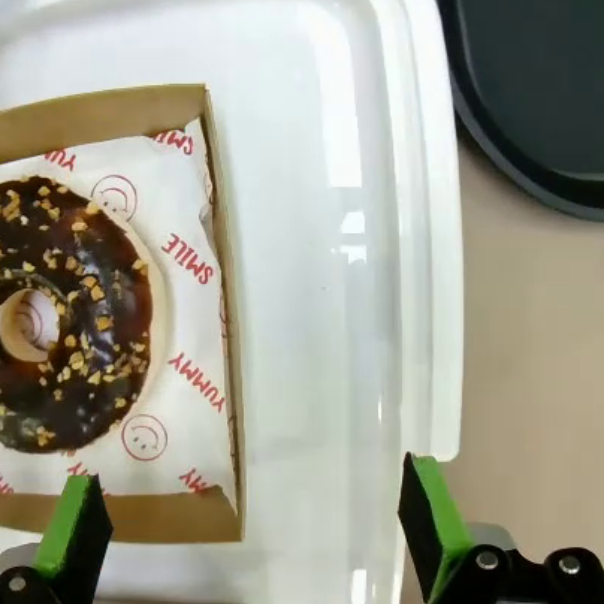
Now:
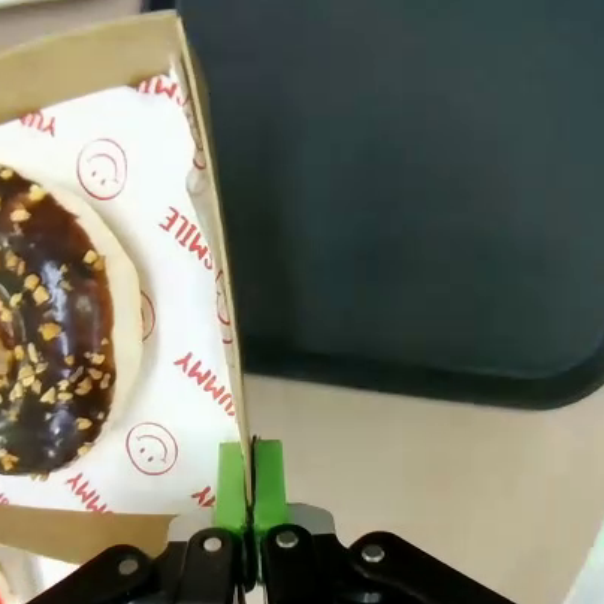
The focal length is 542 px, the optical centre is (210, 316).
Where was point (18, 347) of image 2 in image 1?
moved
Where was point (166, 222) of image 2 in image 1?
moved
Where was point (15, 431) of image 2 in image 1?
moved
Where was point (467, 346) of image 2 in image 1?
out of view
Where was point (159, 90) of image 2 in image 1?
moved
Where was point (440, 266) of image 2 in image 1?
out of view
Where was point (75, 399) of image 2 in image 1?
moved
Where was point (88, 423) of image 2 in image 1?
moved
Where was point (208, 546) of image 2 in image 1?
on the gripper
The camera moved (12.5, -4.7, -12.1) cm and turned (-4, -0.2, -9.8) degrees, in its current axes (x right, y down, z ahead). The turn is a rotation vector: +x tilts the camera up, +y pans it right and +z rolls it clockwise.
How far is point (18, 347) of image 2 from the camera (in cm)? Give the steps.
In image 1: it moved, so can't triangulate
Depth: about 13.5 cm
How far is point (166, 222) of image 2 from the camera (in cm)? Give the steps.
In image 1: it moved, so can't triangulate
Depth: about 14.2 cm
